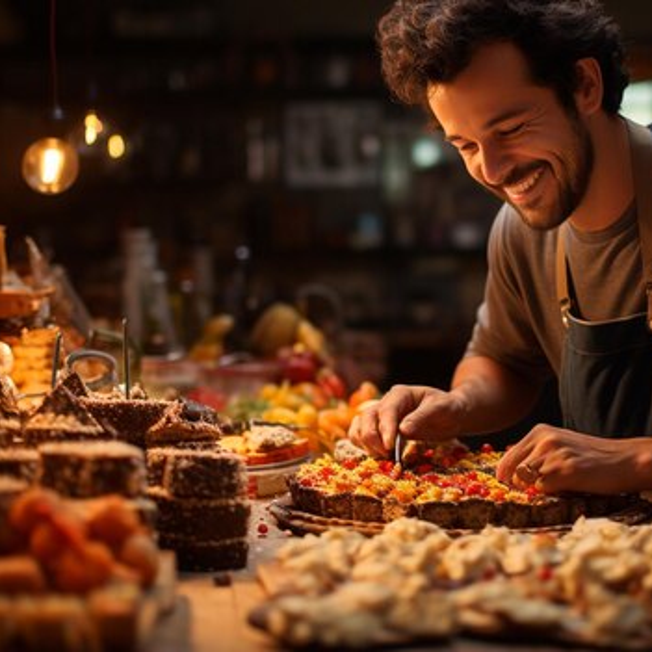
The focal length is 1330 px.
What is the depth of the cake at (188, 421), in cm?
265.6
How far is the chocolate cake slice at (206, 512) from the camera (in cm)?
227.7
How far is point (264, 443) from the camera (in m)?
3.36
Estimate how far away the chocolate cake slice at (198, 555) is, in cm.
227.5
